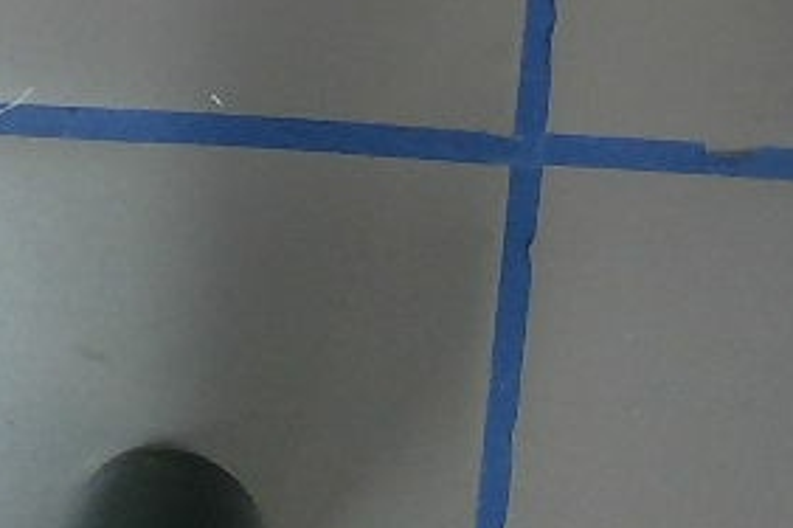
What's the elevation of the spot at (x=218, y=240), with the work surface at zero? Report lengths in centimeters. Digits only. 0.0
